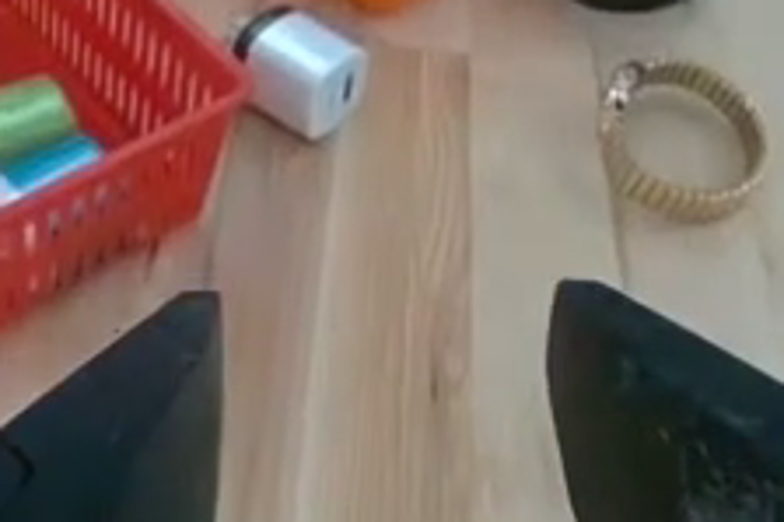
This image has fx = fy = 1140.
object width the brown braided strap (m) = 0.055
estimated depth of the brown braided strap (m) = 0.348
